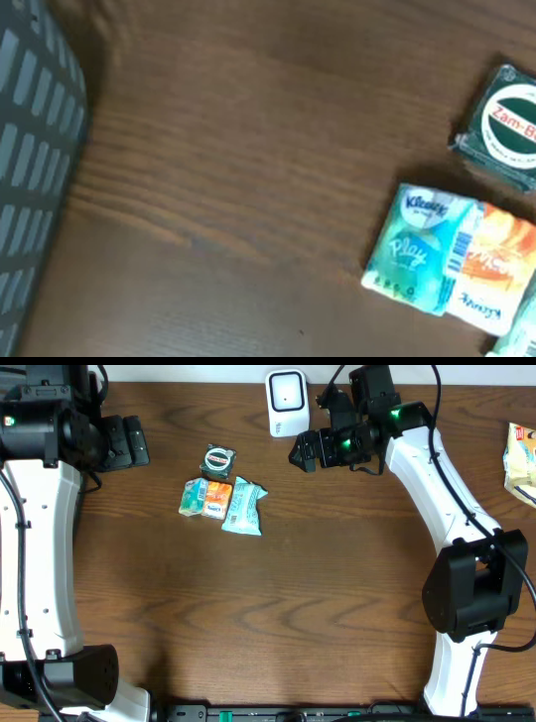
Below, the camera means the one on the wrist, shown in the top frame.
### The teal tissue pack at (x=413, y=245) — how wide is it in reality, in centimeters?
approximately 5.3 cm

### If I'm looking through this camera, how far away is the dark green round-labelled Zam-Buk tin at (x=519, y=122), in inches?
approximately 14.1 in

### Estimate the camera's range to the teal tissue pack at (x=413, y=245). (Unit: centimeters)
approximately 34.3 cm

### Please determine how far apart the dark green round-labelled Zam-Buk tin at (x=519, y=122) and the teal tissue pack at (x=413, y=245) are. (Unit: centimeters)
approximately 11.1 cm

